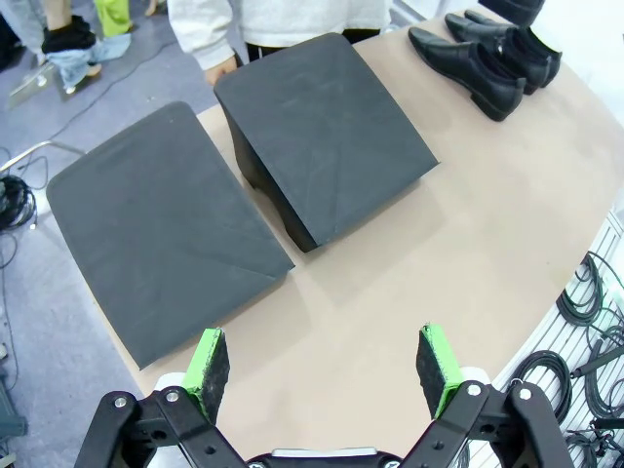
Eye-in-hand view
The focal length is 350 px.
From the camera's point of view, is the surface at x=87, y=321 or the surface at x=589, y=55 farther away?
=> surface at x=87, y=321
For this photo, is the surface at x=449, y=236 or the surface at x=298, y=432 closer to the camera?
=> surface at x=298, y=432
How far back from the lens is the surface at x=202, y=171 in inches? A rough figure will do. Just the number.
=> 15
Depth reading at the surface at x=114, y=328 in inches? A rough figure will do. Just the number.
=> 13
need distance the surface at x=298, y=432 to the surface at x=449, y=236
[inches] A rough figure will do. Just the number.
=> 13
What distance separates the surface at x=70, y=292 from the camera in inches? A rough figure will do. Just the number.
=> 45
